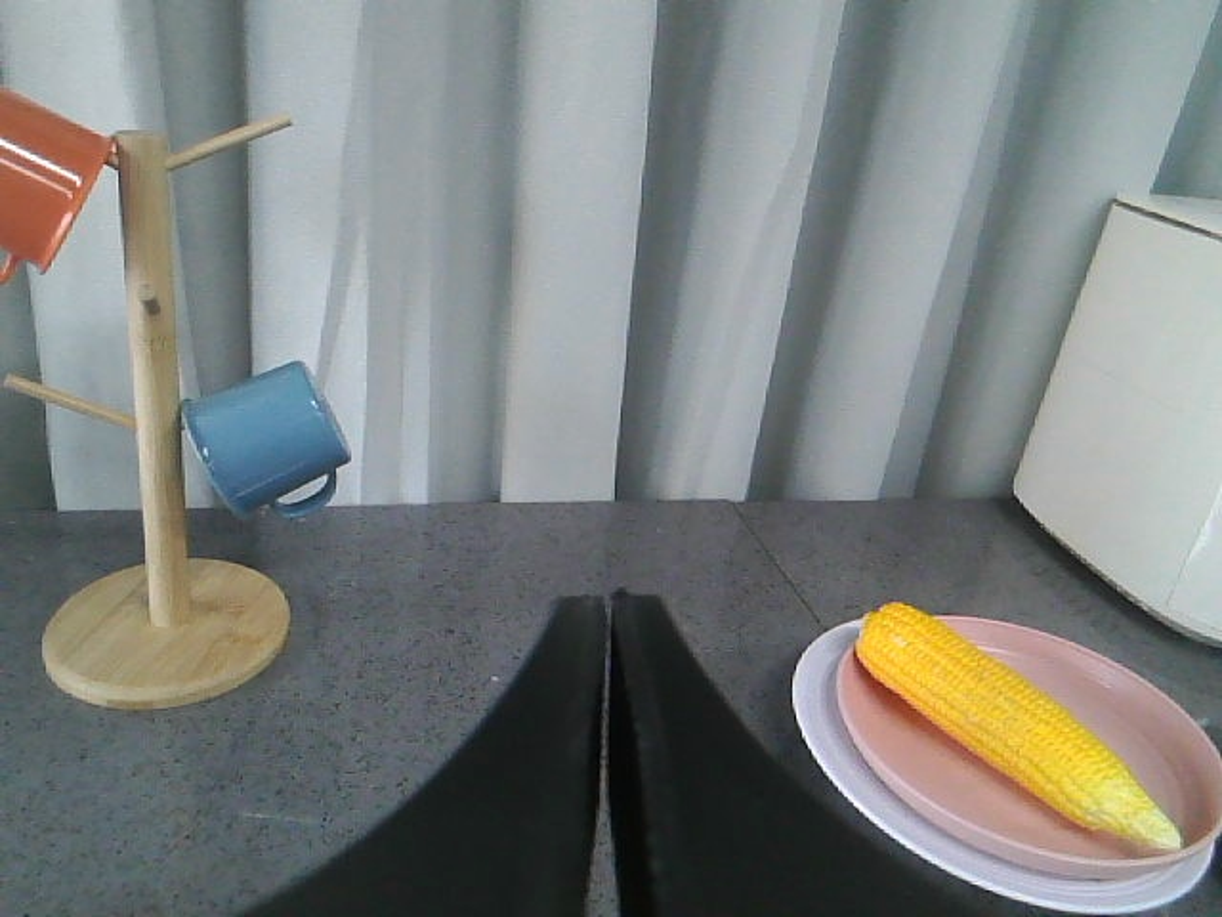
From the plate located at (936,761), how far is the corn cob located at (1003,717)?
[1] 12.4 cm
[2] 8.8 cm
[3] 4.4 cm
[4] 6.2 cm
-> [3]
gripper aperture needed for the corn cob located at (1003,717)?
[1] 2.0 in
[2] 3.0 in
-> [1]
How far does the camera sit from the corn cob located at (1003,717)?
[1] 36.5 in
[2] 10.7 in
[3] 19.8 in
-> [3]
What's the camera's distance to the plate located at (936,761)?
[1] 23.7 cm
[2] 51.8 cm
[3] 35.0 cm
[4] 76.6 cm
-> [2]
